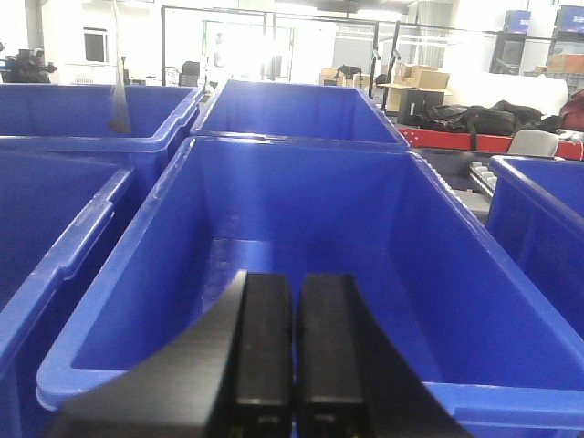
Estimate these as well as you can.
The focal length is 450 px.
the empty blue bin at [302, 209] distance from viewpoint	0.708 metres
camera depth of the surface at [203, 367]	0.074 metres
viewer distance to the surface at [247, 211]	0.708 metres
